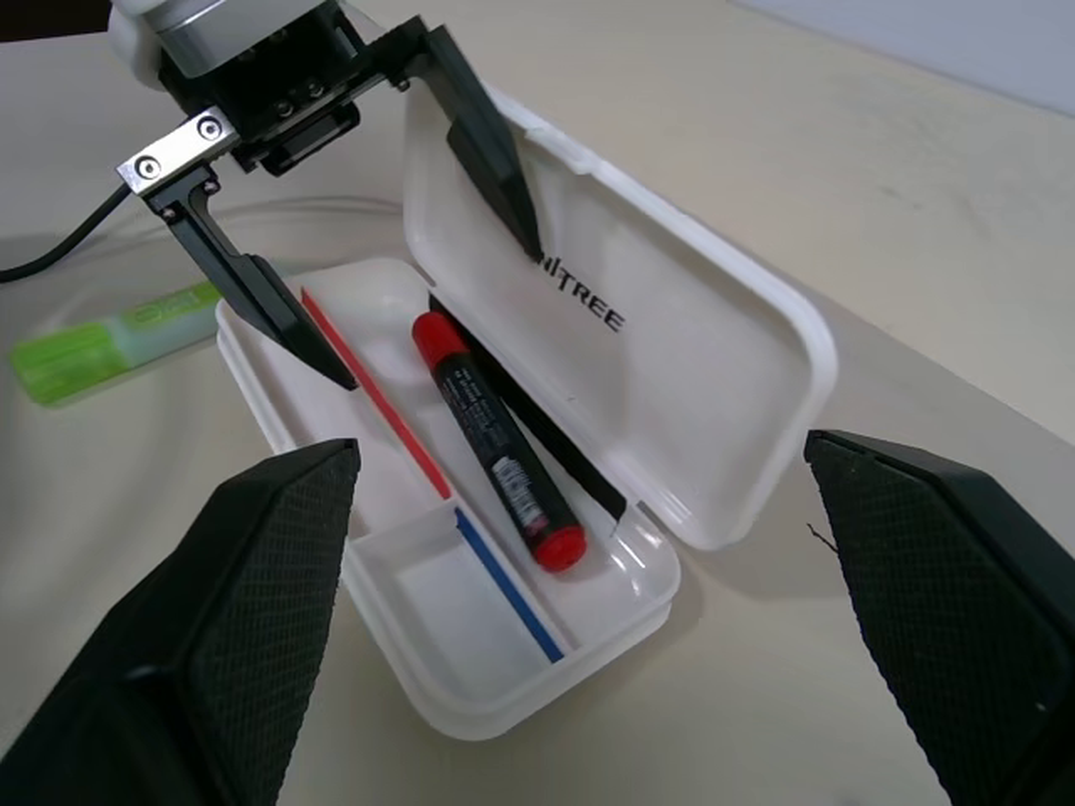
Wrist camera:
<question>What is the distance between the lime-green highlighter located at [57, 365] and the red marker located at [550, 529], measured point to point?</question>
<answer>18.8 centimeters</answer>
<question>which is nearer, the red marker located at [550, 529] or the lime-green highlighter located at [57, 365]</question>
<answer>the red marker</answer>
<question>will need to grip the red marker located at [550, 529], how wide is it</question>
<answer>1.6 centimeters</answer>
